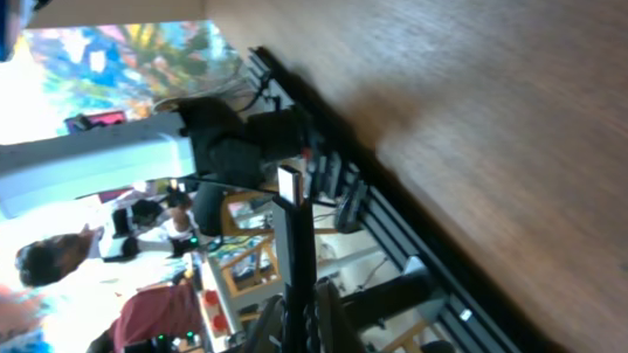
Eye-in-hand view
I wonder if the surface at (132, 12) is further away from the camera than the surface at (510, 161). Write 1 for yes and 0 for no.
1

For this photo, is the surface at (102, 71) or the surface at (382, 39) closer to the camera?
The surface at (382, 39) is closer to the camera.

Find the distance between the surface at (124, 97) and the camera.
I'd estimate 2135 mm.

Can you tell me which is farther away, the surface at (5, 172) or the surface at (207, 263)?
The surface at (207, 263) lies farther out.

